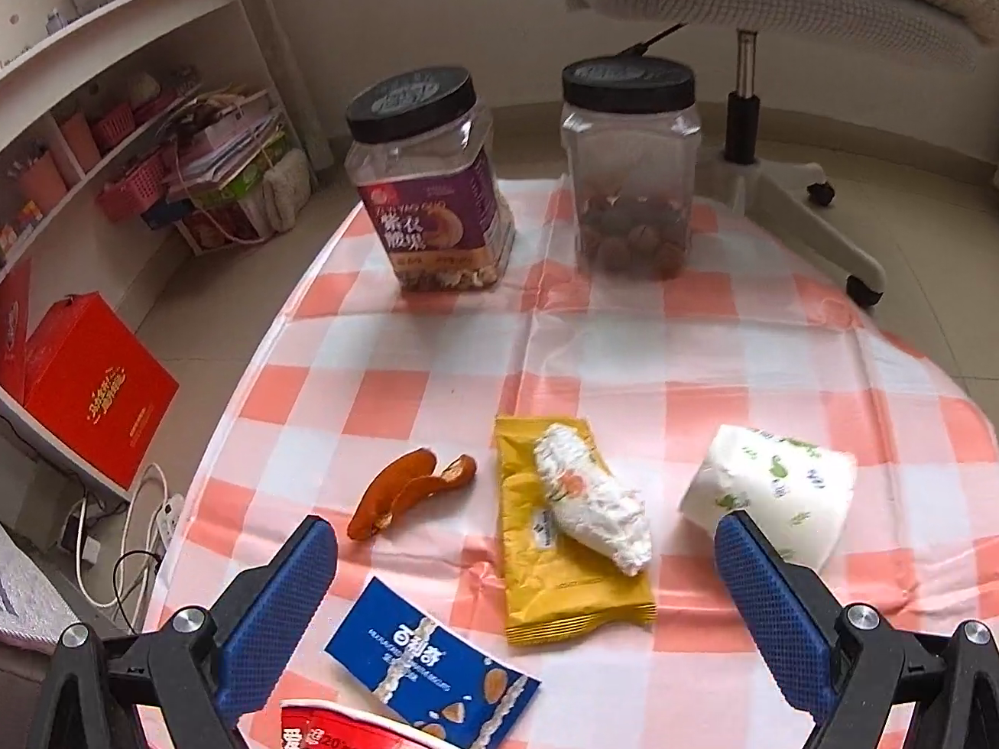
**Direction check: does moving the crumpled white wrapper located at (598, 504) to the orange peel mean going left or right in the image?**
left

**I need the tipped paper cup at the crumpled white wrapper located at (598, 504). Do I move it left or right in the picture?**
left

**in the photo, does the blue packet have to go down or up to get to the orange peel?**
up

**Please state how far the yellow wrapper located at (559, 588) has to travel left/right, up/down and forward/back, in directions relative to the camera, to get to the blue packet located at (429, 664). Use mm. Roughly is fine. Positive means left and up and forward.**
+66, -36, -24

